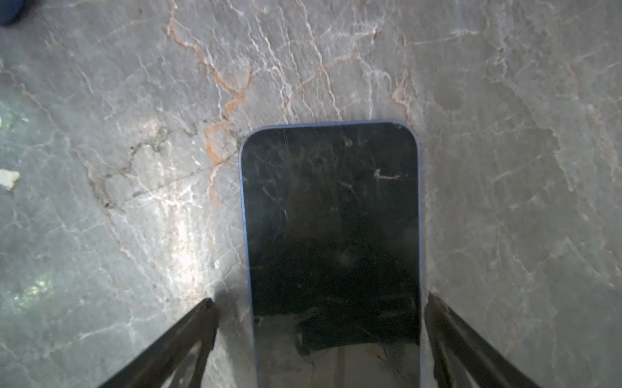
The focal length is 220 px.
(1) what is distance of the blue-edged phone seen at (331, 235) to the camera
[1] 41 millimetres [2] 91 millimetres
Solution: [2]
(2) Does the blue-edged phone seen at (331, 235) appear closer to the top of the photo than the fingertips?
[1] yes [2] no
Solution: [1]
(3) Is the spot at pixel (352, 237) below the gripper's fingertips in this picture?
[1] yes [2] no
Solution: [2]
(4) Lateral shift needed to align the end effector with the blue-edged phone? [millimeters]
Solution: 6 millimetres right
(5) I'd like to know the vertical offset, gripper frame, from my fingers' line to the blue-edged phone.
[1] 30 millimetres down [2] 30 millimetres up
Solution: [2]
